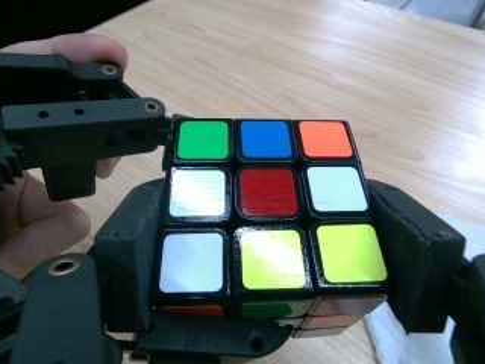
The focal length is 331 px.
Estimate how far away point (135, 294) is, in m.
0.062
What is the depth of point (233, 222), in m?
0.079
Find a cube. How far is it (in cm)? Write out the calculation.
Pixel: (267, 188)
Endpoints: (270, 317), (273, 119)
Size in the image = sqrt((273 - 270)^2 + (317 - 119)^2) = 198 px
True size ≈ 5.4 cm
Depth = focal length * true size / size in the image = 331 * 5.4 / 198 = 9.0 cm
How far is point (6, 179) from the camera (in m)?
0.099
